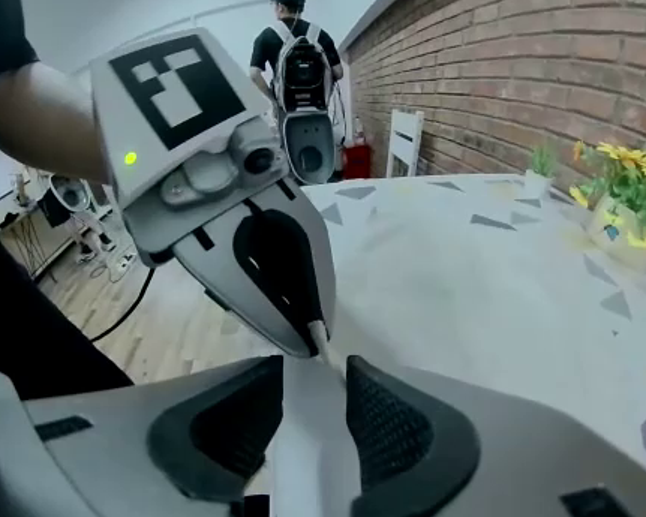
Operator: Find the depth of the point at [337, 261].
Robot: 0.26 m
Operator: What's the extra depth of the point at [129, 246] beyond the point at [201, 113]?
Robot: 1.75 m
Operator: Which one is deeper in the image, the point at [403, 245] or the point at [185, 120]?
Robot: the point at [403, 245]
